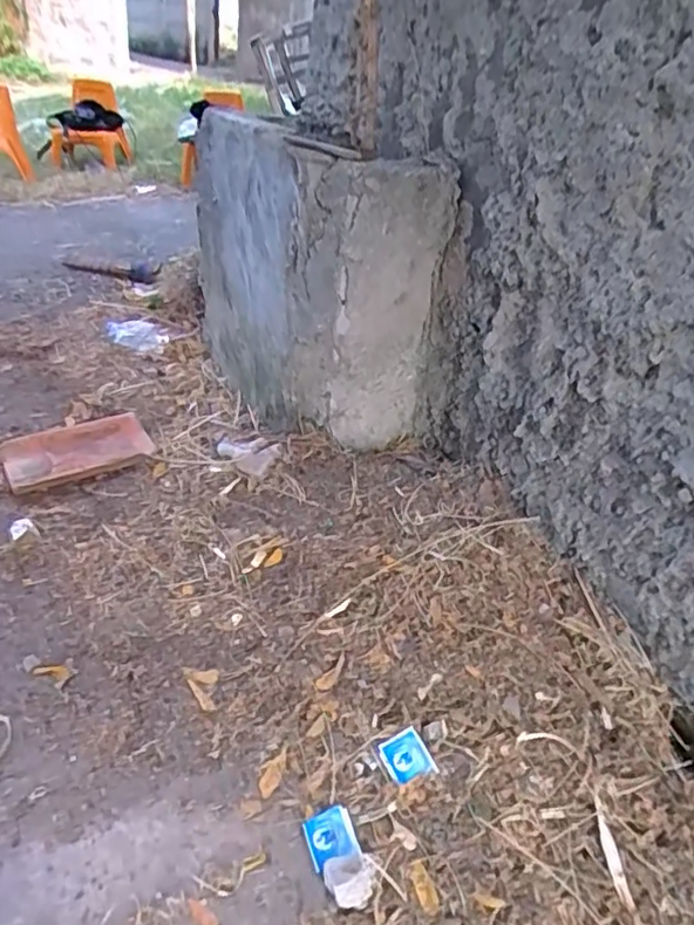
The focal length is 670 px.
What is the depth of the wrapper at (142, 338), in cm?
185.9
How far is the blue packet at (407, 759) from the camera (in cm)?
89.4
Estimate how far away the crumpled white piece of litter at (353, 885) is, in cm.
77.9
